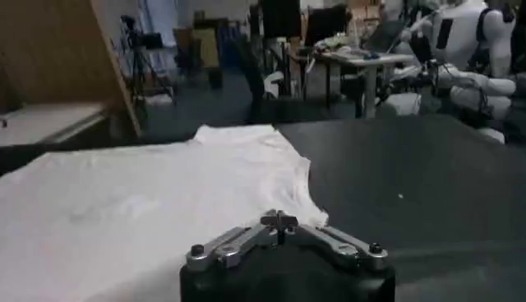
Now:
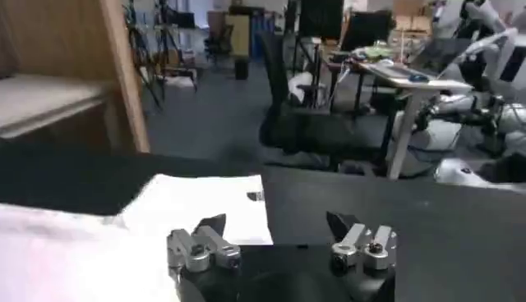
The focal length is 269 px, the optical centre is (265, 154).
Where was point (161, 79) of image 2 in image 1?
[141, 99]
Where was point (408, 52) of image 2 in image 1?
[364, 37]
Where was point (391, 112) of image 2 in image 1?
[358, 95]
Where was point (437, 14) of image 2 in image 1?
[383, 1]
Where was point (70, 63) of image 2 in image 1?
[67, 89]
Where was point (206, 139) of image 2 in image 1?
hidden
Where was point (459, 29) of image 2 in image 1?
[403, 12]
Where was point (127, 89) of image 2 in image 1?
[129, 100]
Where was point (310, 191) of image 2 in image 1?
[291, 133]
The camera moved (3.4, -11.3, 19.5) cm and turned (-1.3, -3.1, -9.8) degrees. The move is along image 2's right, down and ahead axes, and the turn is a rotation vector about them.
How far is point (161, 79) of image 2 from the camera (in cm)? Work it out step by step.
In image 1: (141, 99)
Lens distortion: small
Without the rotation = (141, 99) rotated by (1.3, 3.1, 9.8) degrees = (169, 75)
Parallax in x = 169 - 161 = 8 px, too small to triangulate
Estimated depth: about 422.1 cm
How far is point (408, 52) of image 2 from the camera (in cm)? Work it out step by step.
In image 1: (364, 37)
Lens distortion: small
Without the rotation = (364, 37) rotated by (1.3, 3.1, 9.8) degrees = (402, 47)
Parallax in x = 402 - 408 = -6 px, too small to triangulate
Estimated depth: about 191.7 cm
